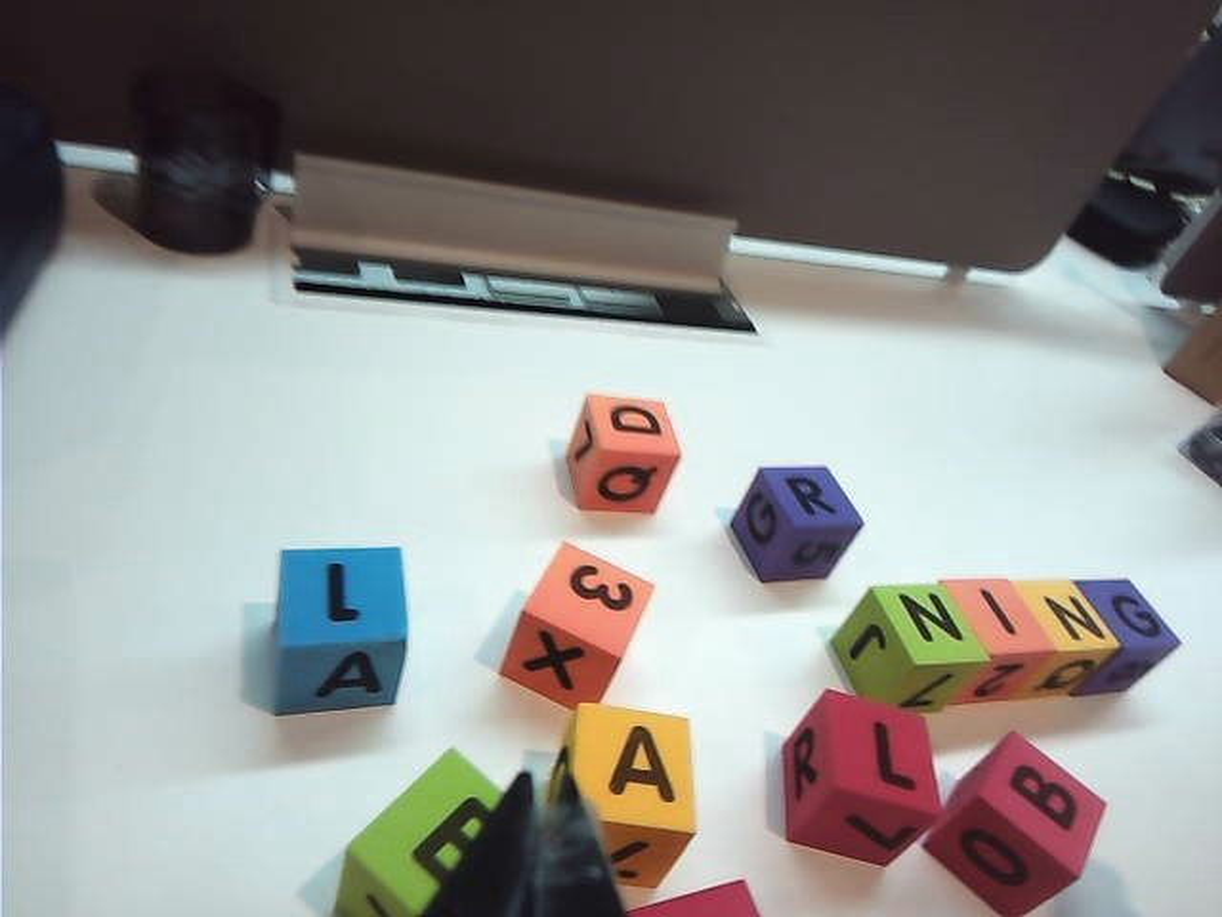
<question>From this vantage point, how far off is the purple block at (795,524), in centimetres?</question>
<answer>About 49.0cm from the camera.</answer>
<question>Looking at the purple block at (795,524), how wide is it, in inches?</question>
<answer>Something like 3.1in.</answer>
